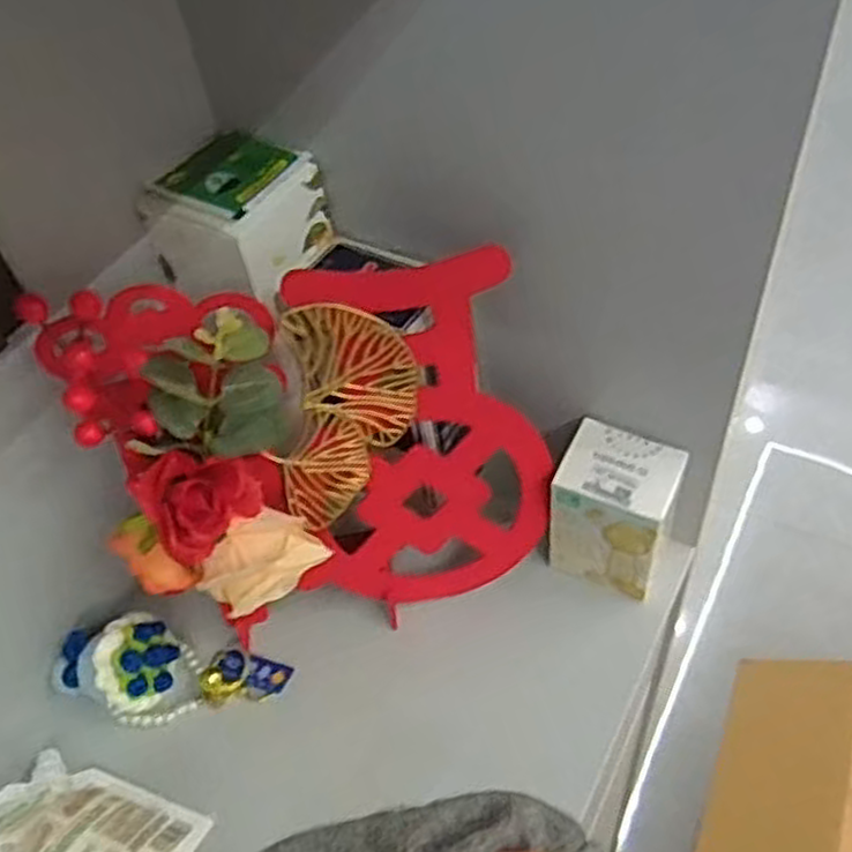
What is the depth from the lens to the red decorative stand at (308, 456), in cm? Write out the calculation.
Edge pixels: (22, 320), (513, 267)
Real span across the view ≈ 27.8 cm
Span in pixels = √((513 − 22)² + (320 − 267)²) = 494 px
Focal length ≈ 860 px
Distance from the camera = focal length × real span ÷ span in pixels = 860 × 27.8 ÷ 494 = 48.4 cm
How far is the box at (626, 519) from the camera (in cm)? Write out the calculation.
Edge pixels: (631, 433), (586, 579)
Real span across the view ≈ 9.7 cm
Span in pixels = √((631 − 586)² + (579 − 433)²) = 153 px
Distance from the camera = focal length × real span ÷ span in pixels = 860 × 9.7 ÷ 153 = 54.5 cm
